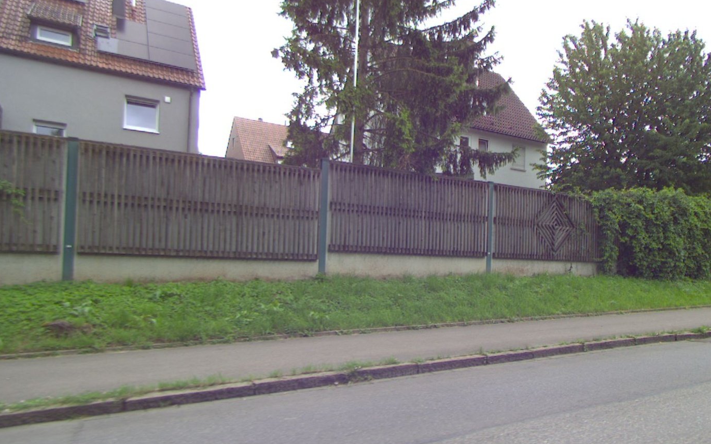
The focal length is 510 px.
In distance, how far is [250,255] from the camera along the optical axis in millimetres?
11297

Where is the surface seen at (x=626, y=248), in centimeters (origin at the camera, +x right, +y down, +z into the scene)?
(903, 85, 1629)

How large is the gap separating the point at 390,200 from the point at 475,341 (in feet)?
17.2

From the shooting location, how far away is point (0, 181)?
370 inches

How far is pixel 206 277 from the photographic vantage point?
10905 mm

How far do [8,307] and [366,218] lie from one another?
7138 millimetres

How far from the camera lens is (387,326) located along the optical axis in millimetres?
9704

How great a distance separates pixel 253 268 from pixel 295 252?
0.98 meters

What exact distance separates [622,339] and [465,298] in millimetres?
3611

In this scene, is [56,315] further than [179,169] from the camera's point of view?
No

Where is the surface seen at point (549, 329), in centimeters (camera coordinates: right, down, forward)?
(378, 201, 959)

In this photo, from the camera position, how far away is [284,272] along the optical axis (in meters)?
11.7

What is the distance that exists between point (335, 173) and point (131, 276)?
4785 mm

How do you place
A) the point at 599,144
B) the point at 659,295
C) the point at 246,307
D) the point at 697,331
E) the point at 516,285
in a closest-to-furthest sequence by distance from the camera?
1. the point at 246,307
2. the point at 697,331
3. the point at 516,285
4. the point at 659,295
5. the point at 599,144

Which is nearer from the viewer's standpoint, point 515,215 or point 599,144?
point 515,215

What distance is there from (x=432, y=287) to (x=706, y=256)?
1254 centimetres

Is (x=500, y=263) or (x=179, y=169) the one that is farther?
(x=500, y=263)

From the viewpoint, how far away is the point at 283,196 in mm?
11652

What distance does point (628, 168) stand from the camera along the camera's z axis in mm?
21642

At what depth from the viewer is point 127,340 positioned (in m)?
7.93

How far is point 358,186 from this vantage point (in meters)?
12.5

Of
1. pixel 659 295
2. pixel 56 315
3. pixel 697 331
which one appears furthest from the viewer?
pixel 659 295

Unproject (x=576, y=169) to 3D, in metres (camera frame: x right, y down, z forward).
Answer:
(9.70, -2.23, 21.77)
